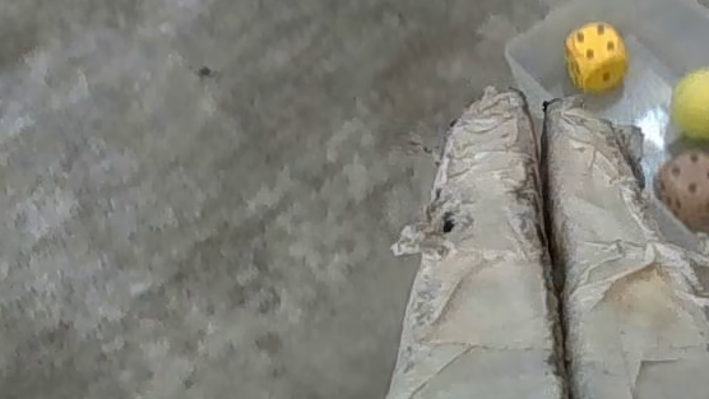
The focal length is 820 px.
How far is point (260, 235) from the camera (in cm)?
80.0
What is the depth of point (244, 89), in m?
0.883
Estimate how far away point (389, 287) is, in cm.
75.9
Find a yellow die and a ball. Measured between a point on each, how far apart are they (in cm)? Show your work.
Yellow die: at (594, 46), depth: about 79.8 cm
Ball: at (708, 101), depth: about 75.1 cm
Difference in the image plane: about 11.3 cm
Depth difference = 79.8 - 75.1 = 4.7 cm
Distance = sqrt(difference in the image plane^2 + depth difference^2) = sqrt(11.3^2 + 4.7^2) = 12.2 cm
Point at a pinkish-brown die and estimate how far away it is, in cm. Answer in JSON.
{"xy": [691, 180], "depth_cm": 72.0}
